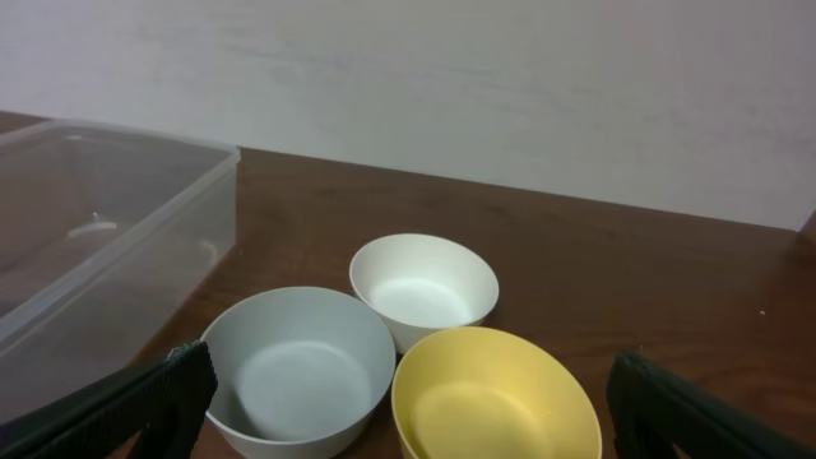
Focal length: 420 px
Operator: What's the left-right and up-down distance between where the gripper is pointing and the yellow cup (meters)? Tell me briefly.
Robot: Approximately 0.059 meters to the right and 0.162 meters down.
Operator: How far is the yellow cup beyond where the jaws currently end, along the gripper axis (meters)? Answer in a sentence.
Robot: I'd say 0.144 meters.
